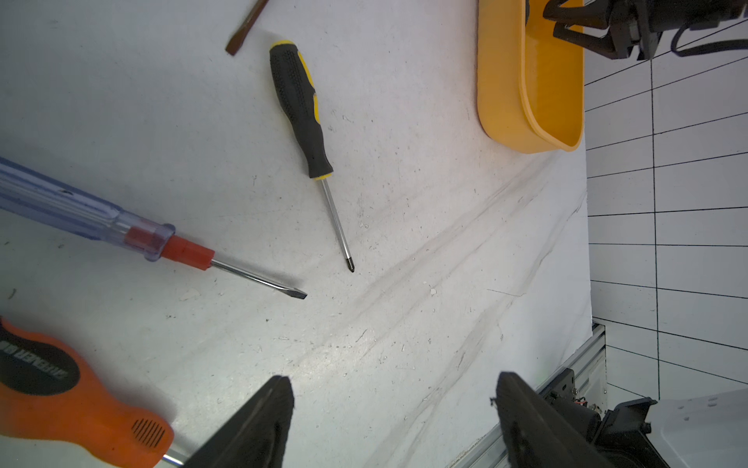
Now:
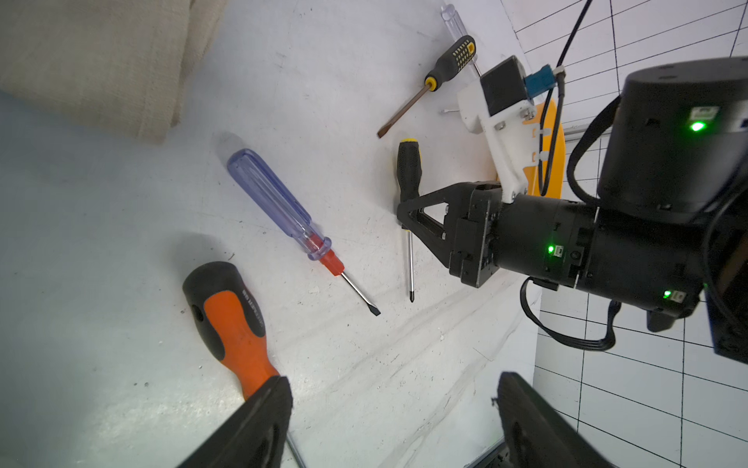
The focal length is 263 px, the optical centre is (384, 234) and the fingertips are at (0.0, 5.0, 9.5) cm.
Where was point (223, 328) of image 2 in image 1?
out of view
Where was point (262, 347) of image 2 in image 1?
[83, 398]
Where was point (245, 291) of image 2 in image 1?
[8, 342]
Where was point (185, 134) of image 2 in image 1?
out of view
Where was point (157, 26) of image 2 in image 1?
out of view
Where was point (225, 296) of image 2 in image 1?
out of view
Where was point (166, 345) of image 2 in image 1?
out of view
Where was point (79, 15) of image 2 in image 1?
out of view
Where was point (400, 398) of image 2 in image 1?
[384, 376]
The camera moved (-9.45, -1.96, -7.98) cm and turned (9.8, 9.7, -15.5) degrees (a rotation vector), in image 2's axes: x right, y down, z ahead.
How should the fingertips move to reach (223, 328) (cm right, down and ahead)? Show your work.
Same point in image 1: out of view, so can't triangulate
Depth ≈ 13.9 cm
Right of the camera ≈ -8.6 cm
Down from the camera ≈ 4.7 cm
From the fingertips = (right, down, depth) − fingertips = (-8.6, 4.7, 13.9) − (0.0, 5.0, 9.5) = (-8.6, -0.3, 4.4) cm
Between the fingers? no
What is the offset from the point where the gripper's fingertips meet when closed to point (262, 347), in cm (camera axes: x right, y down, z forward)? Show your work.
Same point in image 1: (83, 398)
Lens distortion: small
With the camera's turn undone = (83, 398) rotated by (-9.8, -9.7, 15.5) degrees = (-162, 393)
Parallax in x = -162 − 262 = -424 px
Pixels from centre = -162 − 384 = -546 px
Depth = (focal length × move right − pixels from centre × move ahead) ÷ parallax = (263 × (-9.45) − (-546) × (-7.98)) ÷ (-424) = (-2485.35 − 4357.08) ÷ (-424) = -6842.43 ÷ (-424) = 16.1 cm
Right of the camera ≈ -7.5 cm
Down from the camera ≈ 6.5 cm
From the fingertips = (right, down, depth) − fingertips = (-7.5, 6.5, 16.1) − (0.0, 5.0, 9.5) = (-7.5, 1.5, 6.6) cm
Between the fingers? no
